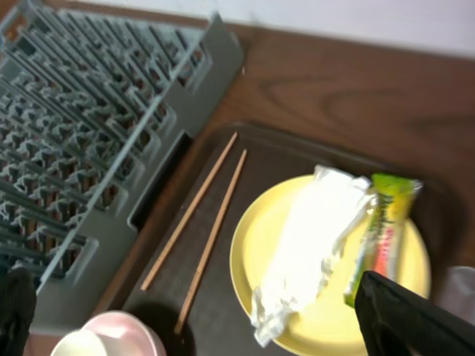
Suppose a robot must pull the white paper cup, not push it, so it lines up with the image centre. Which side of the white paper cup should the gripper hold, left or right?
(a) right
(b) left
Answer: (a) right
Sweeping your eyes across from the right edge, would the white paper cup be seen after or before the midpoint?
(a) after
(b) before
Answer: (a) after
